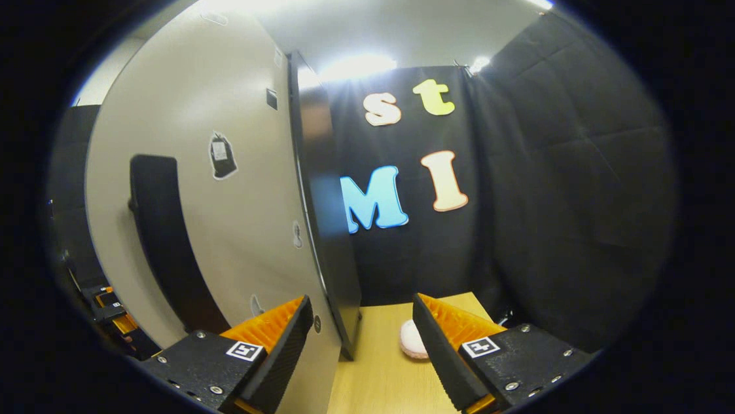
[request] How far back from the lens is pixel [470, 338] in cm? No need to be exact. Say it as you would aloud.
[reply] seven centimetres
[request] Measure the straight-line distance from pixel [428, 289] to pixel [275, 82]. Report lengths in cm. No need to be exact. Say it as you would aloud.
[reply] ninety-nine centimetres
[request] Give the pixel coordinates of a door.
[reply] [235, 225]
